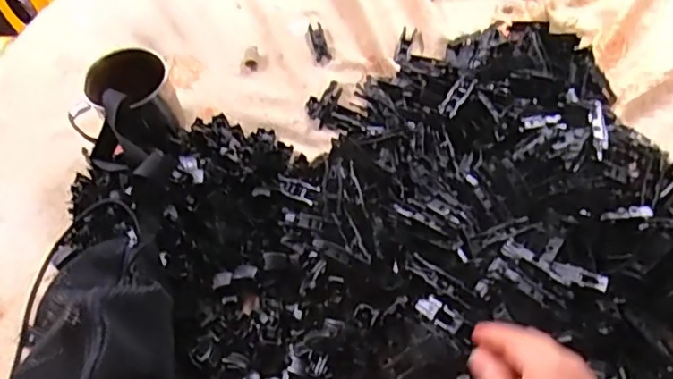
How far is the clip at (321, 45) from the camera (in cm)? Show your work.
Opposite edges: (309, 24), (321, 62)
Physical size ~ 5.7 cm
Apparent size = sqrt((321 - 309)**2 + (62 - 24)**2) = 40 px
Focal length ~ 570 px
Depth = focal length * physical size / apparent size = 570 * 5.7 / 40 = 81.2 cm
